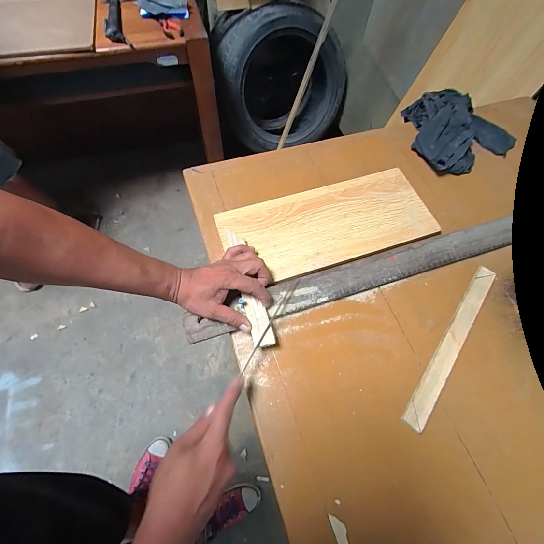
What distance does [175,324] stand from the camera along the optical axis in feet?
4.155

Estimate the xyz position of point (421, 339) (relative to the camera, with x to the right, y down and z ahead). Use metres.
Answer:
(0.223, 0.102, 0.447)

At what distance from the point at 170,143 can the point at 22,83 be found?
0.682 meters

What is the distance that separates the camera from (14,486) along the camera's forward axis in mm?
467

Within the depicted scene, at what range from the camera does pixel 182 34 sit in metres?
0.914

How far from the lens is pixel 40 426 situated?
106.6cm

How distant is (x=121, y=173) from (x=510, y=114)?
1.702m

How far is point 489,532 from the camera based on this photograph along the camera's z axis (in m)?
0.354

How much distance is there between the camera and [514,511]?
0.360m

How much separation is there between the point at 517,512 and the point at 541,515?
0.028 m

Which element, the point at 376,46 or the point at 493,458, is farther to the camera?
the point at 376,46

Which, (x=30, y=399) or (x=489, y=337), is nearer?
(x=489, y=337)

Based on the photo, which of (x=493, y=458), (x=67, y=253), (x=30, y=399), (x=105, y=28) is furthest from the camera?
(x=30, y=399)

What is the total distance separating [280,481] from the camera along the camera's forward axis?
0.369 meters

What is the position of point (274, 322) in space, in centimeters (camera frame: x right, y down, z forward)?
(0.4, 7.7, 45.8)

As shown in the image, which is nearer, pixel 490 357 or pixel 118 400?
pixel 490 357

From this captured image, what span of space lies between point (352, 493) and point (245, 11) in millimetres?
1605

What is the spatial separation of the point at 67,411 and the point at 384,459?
1.177 metres

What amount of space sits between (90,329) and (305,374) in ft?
3.757

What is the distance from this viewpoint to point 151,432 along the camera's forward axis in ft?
3.515

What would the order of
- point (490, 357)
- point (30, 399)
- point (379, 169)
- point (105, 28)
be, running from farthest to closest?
point (30, 399)
point (105, 28)
point (379, 169)
point (490, 357)

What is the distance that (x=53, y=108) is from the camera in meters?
1.109

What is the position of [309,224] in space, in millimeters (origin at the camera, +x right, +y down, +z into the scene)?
(67, -83, 525)
